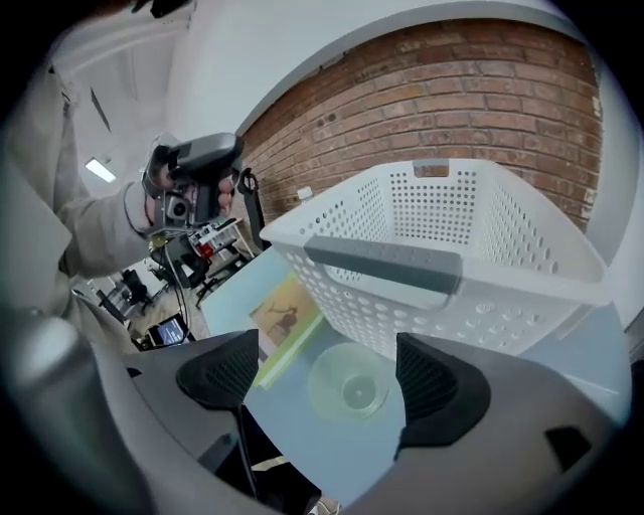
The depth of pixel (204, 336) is 1387 mm.
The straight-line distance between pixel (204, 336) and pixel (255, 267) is 1604 mm.
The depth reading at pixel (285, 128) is 694 mm.
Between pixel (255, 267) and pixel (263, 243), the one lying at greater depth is pixel (263, 243).
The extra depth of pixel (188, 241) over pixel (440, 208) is 1330 mm.
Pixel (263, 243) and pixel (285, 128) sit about 748 mm from each other.
